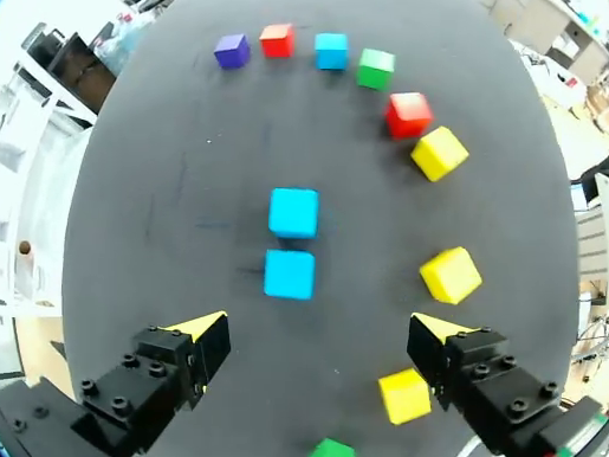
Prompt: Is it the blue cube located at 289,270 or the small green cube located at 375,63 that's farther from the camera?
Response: The small green cube.

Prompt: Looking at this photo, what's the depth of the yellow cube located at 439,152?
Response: 0.177 m.

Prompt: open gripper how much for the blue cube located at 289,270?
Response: 0.033 m.

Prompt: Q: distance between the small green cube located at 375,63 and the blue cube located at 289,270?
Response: 0.204 m.

